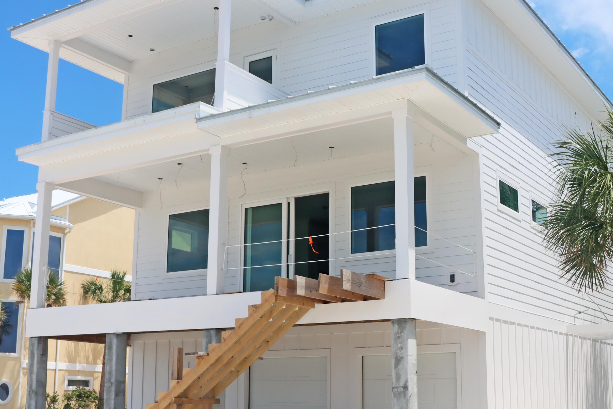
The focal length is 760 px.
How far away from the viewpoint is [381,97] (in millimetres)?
11963

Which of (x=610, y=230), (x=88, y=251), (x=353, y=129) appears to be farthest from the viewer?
(x=88, y=251)

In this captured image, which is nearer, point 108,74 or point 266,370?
point 266,370

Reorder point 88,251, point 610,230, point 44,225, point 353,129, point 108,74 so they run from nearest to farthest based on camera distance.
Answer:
point 610,230 < point 353,129 < point 44,225 < point 108,74 < point 88,251

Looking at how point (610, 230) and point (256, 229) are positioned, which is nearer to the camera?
point (610, 230)

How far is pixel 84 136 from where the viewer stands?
1582cm

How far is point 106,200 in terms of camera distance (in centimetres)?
1793

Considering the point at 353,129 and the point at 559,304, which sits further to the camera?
the point at 559,304

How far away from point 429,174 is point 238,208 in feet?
15.6

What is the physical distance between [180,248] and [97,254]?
1644 centimetres

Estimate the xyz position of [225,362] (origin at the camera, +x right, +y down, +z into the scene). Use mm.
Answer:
(-1285, 2495, 11951)

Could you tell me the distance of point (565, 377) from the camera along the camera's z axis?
54.7 feet

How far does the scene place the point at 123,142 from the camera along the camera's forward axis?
50.7 feet

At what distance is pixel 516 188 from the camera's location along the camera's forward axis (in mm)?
16170

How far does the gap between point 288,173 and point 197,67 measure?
3.52 meters

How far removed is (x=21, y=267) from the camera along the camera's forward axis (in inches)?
1211

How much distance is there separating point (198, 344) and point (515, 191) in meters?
7.88

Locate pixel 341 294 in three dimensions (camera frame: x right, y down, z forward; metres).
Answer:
(0.51, 1.32, 10.98)

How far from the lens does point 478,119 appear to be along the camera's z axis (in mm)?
13046

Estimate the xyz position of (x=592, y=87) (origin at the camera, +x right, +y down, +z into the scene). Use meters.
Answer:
(7.55, -3.10, 19.78)

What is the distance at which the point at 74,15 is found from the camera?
16.1 meters

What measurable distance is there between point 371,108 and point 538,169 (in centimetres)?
696

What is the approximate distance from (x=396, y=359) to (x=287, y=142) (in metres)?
5.36
